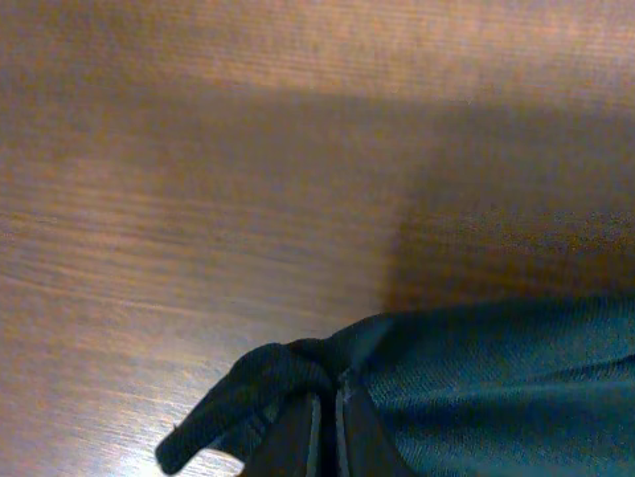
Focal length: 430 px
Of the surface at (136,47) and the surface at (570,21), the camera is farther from the surface at (136,47).
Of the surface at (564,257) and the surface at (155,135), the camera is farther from the surface at (155,135).
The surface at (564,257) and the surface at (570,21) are 9.4 centimetres apart.
